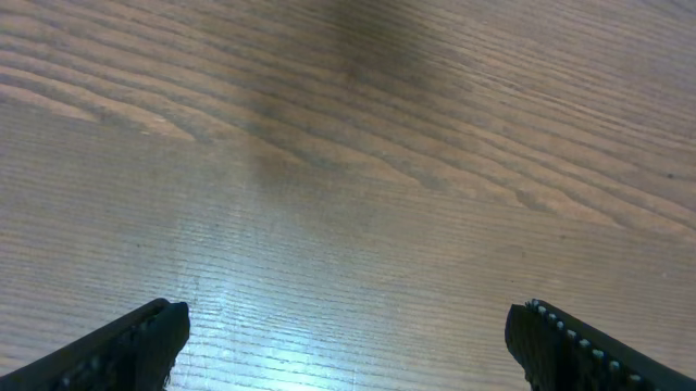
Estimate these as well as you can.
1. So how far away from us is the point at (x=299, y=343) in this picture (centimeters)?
24.7 centimeters
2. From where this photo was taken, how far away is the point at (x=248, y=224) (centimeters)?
24.1 centimeters
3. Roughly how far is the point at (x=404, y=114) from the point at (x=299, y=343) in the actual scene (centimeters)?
18.1 centimeters
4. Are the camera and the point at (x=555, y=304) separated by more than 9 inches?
yes
